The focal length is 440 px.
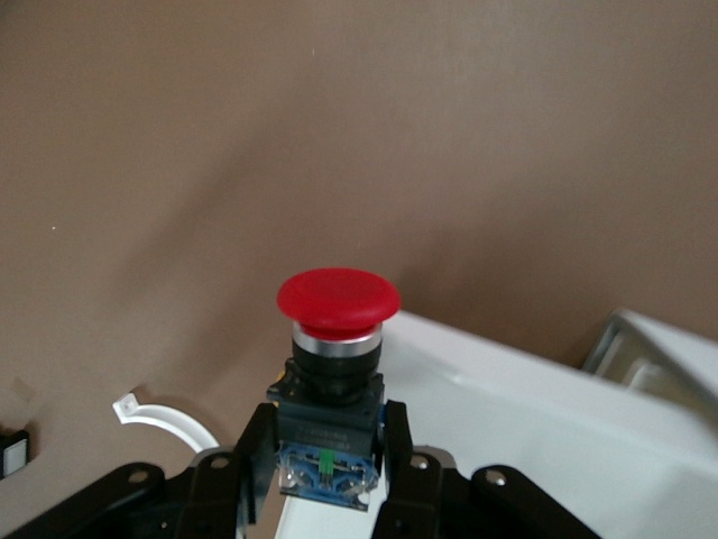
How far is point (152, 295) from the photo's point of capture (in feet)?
1.484

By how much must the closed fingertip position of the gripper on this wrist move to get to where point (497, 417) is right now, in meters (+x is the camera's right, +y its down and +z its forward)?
(0.095, 0.031, 0.104)

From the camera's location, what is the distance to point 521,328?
0.388 m

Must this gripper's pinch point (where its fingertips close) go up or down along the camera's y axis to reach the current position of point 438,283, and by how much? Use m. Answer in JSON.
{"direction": "up", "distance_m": 0.049}

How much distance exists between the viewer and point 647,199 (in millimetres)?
343

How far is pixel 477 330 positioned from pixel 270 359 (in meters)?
0.208

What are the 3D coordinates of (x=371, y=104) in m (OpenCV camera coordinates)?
(0.008, -0.139, 0.364)

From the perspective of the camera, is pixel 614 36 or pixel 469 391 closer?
pixel 469 391

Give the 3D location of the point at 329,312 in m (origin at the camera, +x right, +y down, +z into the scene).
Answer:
(-0.010, 0.013, 0.136)

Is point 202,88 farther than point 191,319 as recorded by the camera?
No

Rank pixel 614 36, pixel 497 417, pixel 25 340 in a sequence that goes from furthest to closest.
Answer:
pixel 25 340 → pixel 614 36 → pixel 497 417

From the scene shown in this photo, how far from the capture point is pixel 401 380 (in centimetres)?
27.8

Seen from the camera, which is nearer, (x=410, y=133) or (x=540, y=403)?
(x=540, y=403)

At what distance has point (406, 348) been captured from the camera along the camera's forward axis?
26.3 cm

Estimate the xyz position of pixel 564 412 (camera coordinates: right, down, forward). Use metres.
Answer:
(0.105, 0.073, 0.223)

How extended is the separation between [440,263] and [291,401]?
0.264 meters

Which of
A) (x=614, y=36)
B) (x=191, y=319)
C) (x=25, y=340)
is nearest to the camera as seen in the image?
(x=614, y=36)

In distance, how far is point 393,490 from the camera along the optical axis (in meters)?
0.105

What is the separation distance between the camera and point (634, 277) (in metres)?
0.359

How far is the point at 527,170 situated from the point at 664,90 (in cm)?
11.0

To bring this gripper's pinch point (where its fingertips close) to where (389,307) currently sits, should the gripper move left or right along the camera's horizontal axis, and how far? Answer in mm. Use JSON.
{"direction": "right", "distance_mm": 20}

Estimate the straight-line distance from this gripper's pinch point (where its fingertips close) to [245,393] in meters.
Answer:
0.326

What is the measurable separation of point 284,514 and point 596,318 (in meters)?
0.303

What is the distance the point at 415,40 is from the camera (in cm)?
34.5

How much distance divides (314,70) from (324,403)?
30.8 centimetres

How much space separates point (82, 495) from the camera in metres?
0.101

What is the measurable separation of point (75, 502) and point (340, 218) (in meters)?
0.313
